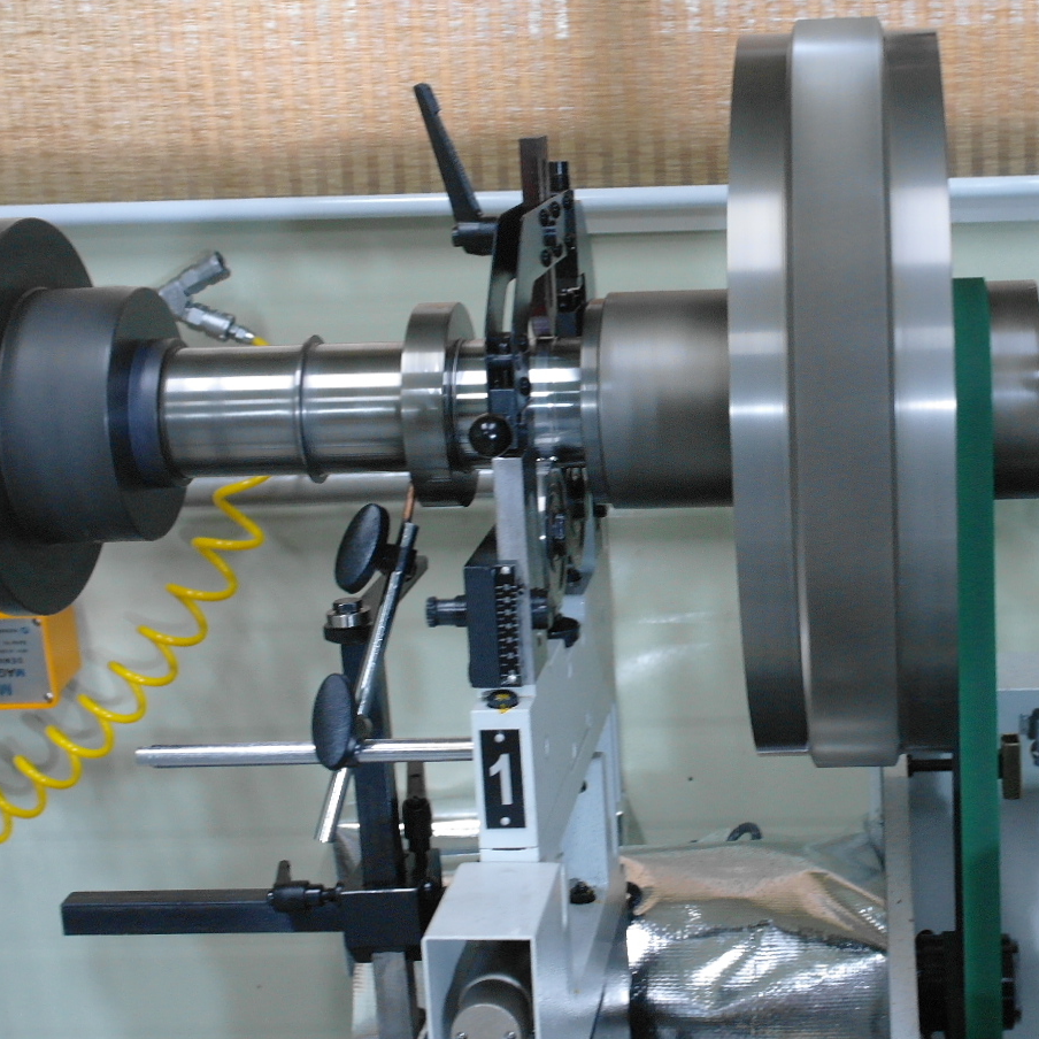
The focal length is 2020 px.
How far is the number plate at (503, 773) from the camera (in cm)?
91.0
